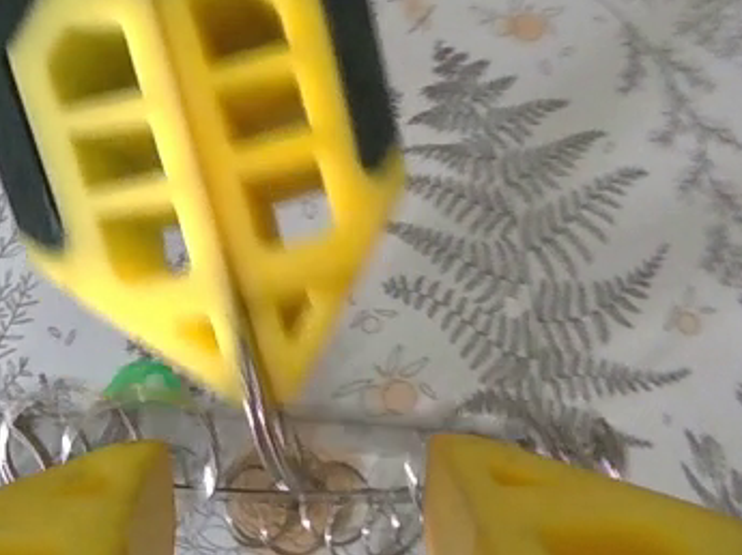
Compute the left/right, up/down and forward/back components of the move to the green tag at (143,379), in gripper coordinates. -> Left 4.6 centimetres / down 10.2 centimetres / forward 13.9 centimetres.
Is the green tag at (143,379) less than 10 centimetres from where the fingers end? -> No.
